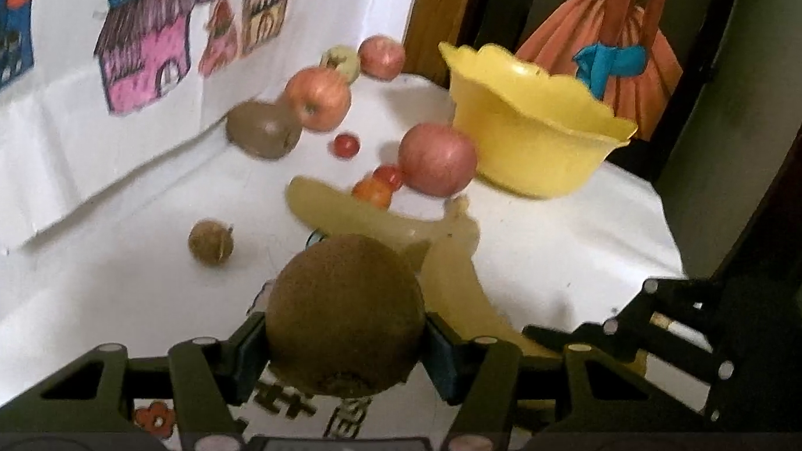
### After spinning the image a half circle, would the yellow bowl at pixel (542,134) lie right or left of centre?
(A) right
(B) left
(B)

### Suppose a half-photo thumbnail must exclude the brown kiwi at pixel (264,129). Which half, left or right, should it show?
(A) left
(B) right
(B)

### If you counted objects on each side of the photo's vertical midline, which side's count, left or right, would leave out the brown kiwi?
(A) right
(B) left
(A)

